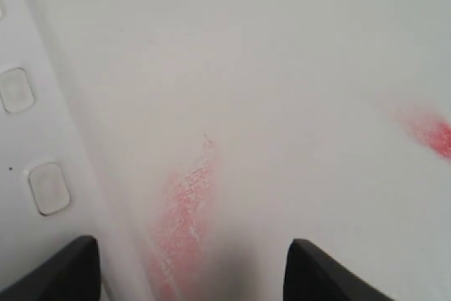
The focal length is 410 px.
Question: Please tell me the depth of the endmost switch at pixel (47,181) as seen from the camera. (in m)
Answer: 0.140 metres, roughly.

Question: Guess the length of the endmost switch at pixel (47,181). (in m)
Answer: Best guess, 0.017 metres.

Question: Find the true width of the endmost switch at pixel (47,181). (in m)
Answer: Close to 0.011 metres.

